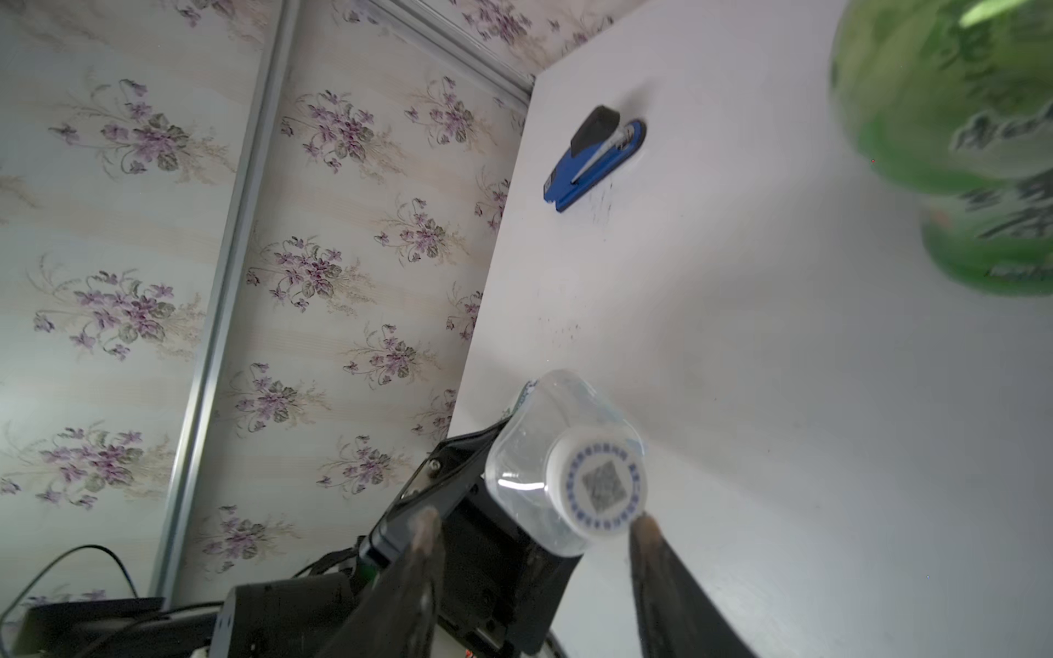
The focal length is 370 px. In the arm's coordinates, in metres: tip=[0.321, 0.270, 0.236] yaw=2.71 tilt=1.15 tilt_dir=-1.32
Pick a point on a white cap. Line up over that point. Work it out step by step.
White cap: at (601, 484)
Spot straight below the gripper: (848, 494)
Gap right in the image: about -0.003 m
Gap up in the image: about 0.011 m
Image right, in the arm's axes = (cos(yaw), sin(yaw)) = (cos(2.71), sin(2.71)) = (-0.908, 0.418)
Image up, in the arm's axes = (-sin(yaw), cos(yaw)) = (-0.418, -0.908)
Move = gap right * image right + gap up * image up = -0.003 * (-0.908, 0.418) + 0.011 * (-0.418, -0.908) = (-0.002, -0.011) m
New position = tip + move = (0.321, 0.270) + (-0.002, -0.011) = (0.319, 0.259) m
Distance to move = sqrt((-0.002)^2 + (-0.011)^2) = 0.011 m
Already lined up (within 0.02 m)? 0.011 < 0.02, so yes
